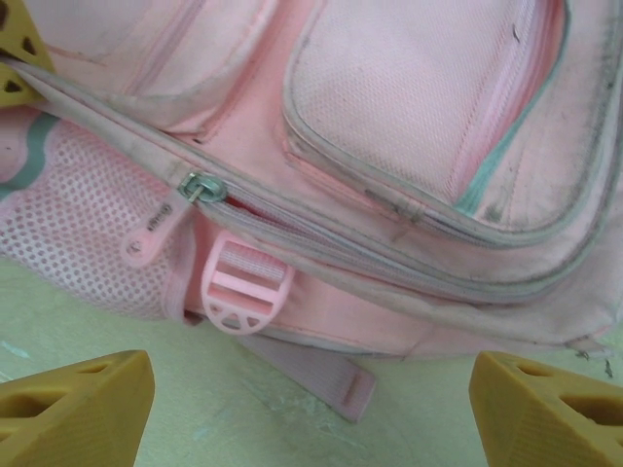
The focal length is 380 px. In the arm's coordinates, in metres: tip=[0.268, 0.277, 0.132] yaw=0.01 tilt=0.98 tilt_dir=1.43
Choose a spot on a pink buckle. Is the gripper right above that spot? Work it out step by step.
Pink buckle: pixel (245, 282)
Where the gripper would land: (263, 402)
Offset right in the picture ≈ -0.017 m
Offset up in the picture ≈ 0.036 m
Picture right, in the arm's axes = (cos(yaw), sin(yaw)) = (cos(0.01), sin(0.01)) = (1.000, 0.010)
Picture up, in the arm's axes = (-sin(yaw), cos(yaw)) = (-0.010, 1.000)
Move = offset right · picture right + offset up · picture up = -0.017 · (1.000, 0.010) + 0.036 · (-0.010, 1.000) = (-0.017, 0.036) m
Goal = tip + move = (0.268, 0.277) + (-0.017, 0.036) = (0.251, 0.313) m
Distance to move = √((-0.017)² + 0.036²) = 0.040 m
Lined up (within 0.02 m)? 0.040 ≥ 0.02, so no
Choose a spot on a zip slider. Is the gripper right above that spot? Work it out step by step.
Zip slider: pixel (143, 243)
Where the gripper would land: (263, 402)
Offset right in the picture ≈ -0.056 m
Offset up in the picture ≈ 0.051 m
Picture right, in the arm's axes = (cos(yaw), sin(yaw)) = (cos(0.01), sin(0.01)) = (1.000, 0.010)
Picture up, in the arm's axes = (-sin(yaw), cos(yaw)) = (-0.010, 1.000)
Move = offset right · picture right + offset up · picture up = -0.056 · (1.000, 0.010) + 0.051 · (-0.010, 1.000) = (-0.057, 0.050) m
Goal = tip + move = (0.268, 0.277) + (-0.057, 0.050) = (0.211, 0.327) m
Distance to move = √((-0.057)² + 0.050²) = 0.076 m
Lined up (within 0.02 m)? 0.076 ≥ 0.02, so no
